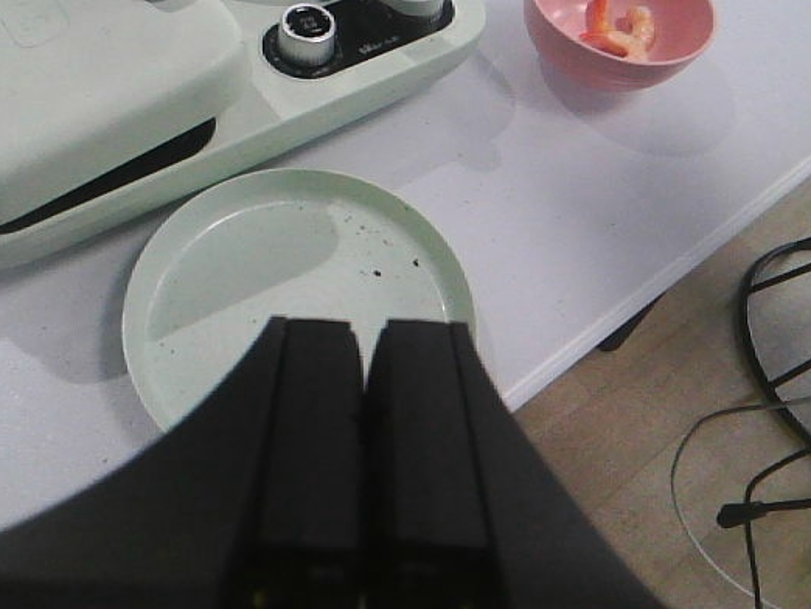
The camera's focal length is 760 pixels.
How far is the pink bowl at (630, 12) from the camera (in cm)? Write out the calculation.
Physical size ≈ 13.5 cm
Endpoints: (525, 12), (713, 12)
Apparent size = 713 - 525 = 188 px
Depth = focal length * physical size / apparent size = 760 * 13.5 / 188 = 54.6 cm
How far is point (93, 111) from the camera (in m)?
0.345
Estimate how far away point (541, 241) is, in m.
0.473
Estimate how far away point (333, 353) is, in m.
0.104
